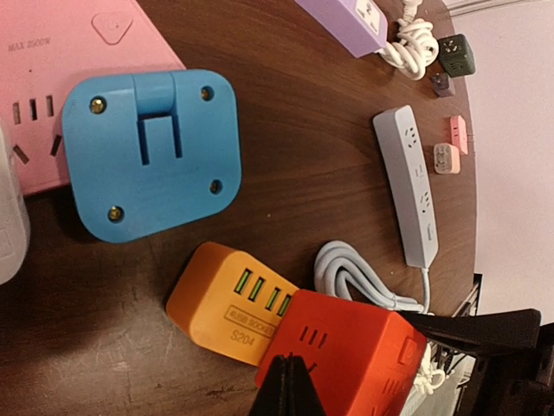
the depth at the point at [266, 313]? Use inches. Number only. 5.6
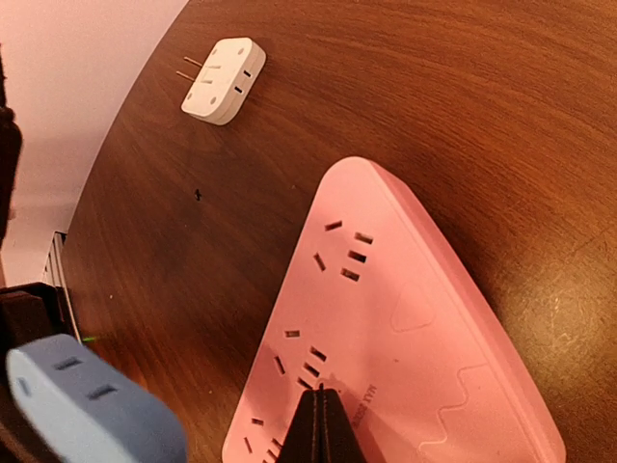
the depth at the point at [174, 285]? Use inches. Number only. 8.2
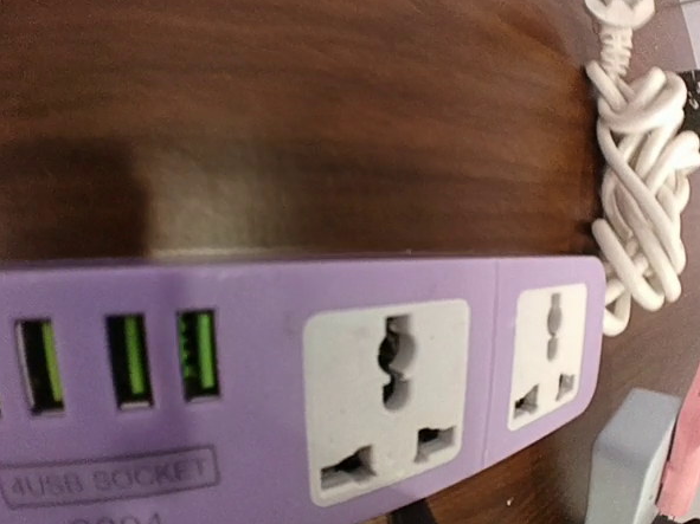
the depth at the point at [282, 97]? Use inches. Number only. 3.3
